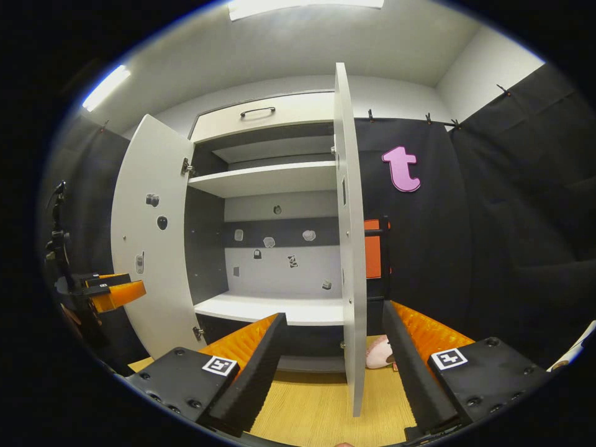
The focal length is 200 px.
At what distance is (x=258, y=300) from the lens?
454 millimetres

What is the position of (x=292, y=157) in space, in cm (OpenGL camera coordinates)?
(-2.0, 21.3, -53.8)

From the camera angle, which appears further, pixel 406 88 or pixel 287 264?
pixel 406 88

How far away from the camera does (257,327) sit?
0.126 metres

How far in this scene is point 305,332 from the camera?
34.8cm

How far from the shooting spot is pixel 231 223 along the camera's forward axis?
561 mm

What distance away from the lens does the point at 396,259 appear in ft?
1.911

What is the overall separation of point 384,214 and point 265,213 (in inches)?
15.16

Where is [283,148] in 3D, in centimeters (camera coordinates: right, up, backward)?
(-4.4, 22.2, -48.4)

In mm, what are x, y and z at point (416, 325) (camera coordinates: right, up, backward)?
(71, -73, -92)

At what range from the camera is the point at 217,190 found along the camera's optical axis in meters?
0.476

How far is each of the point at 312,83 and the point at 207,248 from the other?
127.6 centimetres

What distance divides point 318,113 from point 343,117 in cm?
24.4

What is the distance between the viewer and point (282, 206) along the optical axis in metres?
0.542

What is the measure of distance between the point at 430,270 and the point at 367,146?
0.561m

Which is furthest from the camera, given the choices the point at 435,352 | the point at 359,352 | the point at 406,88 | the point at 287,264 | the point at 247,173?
the point at 406,88

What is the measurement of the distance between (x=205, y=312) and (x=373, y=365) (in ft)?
1.416

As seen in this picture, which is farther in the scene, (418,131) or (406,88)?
(406,88)

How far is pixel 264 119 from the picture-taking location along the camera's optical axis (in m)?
0.375

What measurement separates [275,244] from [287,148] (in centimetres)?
29.0

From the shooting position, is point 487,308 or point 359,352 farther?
point 487,308

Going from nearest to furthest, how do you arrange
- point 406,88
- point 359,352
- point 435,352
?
point 435,352
point 359,352
point 406,88

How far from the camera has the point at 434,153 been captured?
577 millimetres
